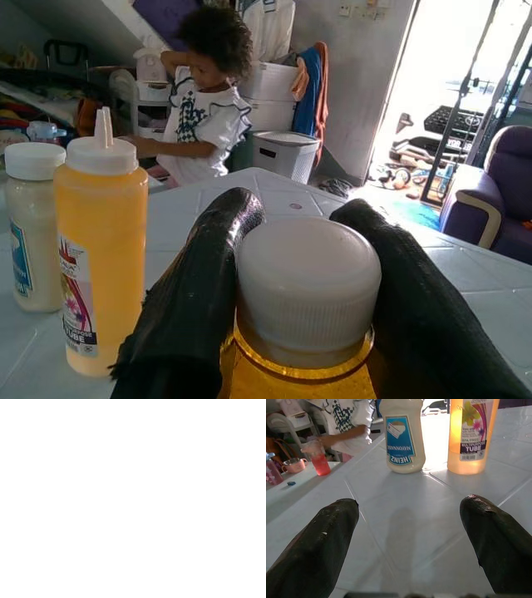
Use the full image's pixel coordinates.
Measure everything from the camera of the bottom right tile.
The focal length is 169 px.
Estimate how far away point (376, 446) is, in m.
0.391
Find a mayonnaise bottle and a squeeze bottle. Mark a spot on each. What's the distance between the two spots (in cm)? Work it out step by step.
Mayonnaise bottle: at (403, 436), depth ≈ 22.8 cm
Squeeze bottle: at (472, 432), depth ≈ 20.0 cm
Offset across the image ≈ 8.2 cm
Depth offset = 22.8 - 20.0 = 2.8 cm
Distance = sqrt(offset across the image^2 + depth offset^2) = sqrt(8.2^2 + 2.8^2) = 8.7 cm
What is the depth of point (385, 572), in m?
0.126
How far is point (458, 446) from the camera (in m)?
0.218
